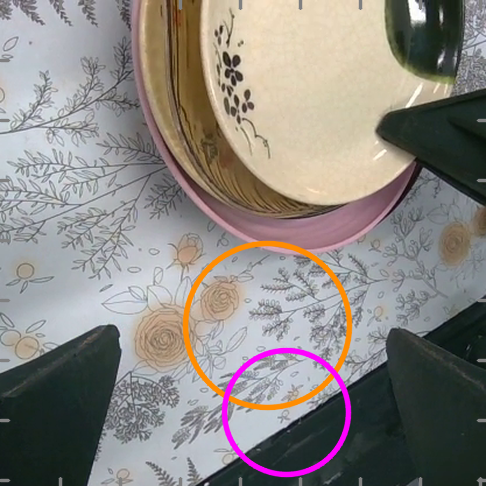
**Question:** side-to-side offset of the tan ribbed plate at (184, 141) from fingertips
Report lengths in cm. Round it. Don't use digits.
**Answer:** Left three centimetres

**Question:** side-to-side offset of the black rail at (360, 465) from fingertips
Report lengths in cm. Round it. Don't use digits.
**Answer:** Right nine centimetres

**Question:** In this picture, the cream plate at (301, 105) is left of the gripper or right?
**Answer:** Right

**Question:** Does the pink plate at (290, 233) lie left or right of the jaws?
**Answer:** Right

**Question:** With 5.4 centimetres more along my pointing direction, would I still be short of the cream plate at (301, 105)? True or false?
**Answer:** True

